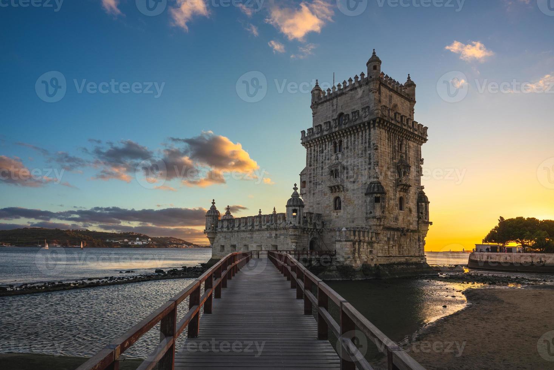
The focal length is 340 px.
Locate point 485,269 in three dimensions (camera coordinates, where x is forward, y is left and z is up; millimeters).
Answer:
(53781, -32658, -13282)

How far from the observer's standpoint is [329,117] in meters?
38.0

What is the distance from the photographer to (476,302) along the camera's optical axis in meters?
21.2

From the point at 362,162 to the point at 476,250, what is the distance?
4468cm

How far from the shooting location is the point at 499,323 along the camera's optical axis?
51.7 ft

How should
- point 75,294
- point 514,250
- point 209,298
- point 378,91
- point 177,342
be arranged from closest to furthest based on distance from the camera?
point 209,298 < point 177,342 < point 75,294 < point 378,91 < point 514,250

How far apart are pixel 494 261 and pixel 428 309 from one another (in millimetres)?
43963

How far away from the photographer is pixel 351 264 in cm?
2970

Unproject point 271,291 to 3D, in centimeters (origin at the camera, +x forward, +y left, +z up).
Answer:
(1191, 20, -369)

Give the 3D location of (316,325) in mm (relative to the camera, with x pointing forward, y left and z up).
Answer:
(7793, -892, -3185)

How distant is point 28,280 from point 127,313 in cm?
2671

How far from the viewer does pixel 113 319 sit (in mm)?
16688

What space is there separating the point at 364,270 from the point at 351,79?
19.4m

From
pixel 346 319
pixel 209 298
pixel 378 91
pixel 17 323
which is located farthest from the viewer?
pixel 378 91

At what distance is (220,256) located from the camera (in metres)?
45.8

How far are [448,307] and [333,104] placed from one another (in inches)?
961

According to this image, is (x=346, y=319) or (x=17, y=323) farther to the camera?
(x=17, y=323)

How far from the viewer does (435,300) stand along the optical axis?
71.8 ft

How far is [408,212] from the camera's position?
35688 millimetres

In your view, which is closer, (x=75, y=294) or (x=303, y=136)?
(x=75, y=294)

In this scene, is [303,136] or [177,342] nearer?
[177,342]

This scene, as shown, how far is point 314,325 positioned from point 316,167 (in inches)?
1217

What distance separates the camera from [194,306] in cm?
648
